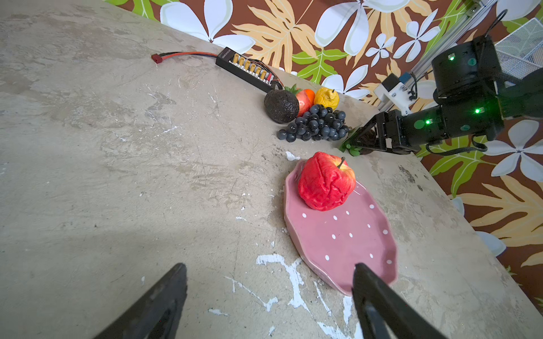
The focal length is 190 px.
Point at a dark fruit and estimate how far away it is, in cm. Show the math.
Pixel: (281, 104)
Edge pixels: (264, 106), (299, 106)
Size in pixels = 299 - 264 = 35 px
True size ~ 6.6 cm
Depth = focal length * true size / size in pixels = 190 * 6.6 / 35 = 35.8 cm
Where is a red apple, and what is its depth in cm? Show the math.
Pixel: (327, 184)
Edge pixels: (300, 176), (353, 189)
Size in pixels = sqrt((353 - 300)**2 + (189 - 176)**2) = 55 px
True size ~ 6.9 cm
Depth = focal length * true size / size in pixels = 190 * 6.9 / 55 = 23.8 cm
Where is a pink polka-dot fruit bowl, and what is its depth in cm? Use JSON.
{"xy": [342, 237], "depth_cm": 27.2}
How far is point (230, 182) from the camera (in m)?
0.25
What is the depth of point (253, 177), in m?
0.28
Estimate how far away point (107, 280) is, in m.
0.15
